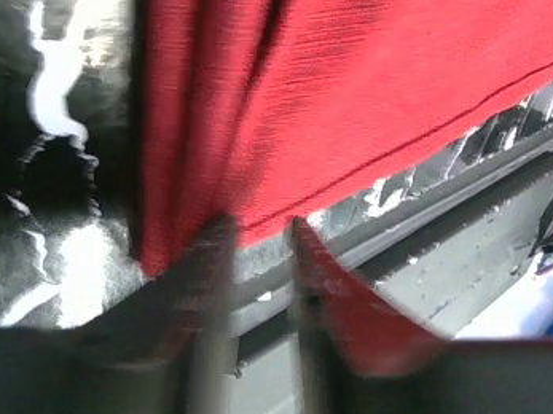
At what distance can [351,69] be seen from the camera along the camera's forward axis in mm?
154

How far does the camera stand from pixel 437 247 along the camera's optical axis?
0.31 metres

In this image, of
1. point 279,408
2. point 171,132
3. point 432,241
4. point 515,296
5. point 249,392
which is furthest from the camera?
point 515,296

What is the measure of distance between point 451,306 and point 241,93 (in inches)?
11.64

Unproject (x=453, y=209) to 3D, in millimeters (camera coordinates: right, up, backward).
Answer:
(91, -1, -324)

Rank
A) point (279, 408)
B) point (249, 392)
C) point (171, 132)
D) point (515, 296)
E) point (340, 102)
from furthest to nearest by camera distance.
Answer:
1. point (515, 296)
2. point (279, 408)
3. point (249, 392)
4. point (340, 102)
5. point (171, 132)

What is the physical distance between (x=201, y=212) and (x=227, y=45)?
41 millimetres

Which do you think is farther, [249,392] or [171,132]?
[249,392]

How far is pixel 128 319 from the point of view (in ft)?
0.27

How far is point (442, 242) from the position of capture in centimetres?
30.9

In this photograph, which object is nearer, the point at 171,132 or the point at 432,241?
the point at 171,132

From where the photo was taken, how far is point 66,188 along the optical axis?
118 millimetres

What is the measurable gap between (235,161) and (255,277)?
67 millimetres

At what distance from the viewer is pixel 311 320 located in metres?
0.09

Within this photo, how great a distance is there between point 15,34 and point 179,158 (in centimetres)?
4.4

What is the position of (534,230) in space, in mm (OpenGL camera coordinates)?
(183, -16, -445)

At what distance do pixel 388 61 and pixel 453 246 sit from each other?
180 mm

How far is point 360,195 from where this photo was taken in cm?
21.3

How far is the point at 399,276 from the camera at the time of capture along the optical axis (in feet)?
0.94

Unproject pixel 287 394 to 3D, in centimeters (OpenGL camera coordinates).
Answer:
(0.4, -7.6, -26.1)

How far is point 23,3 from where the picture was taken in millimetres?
91

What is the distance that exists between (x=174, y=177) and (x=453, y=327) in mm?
328
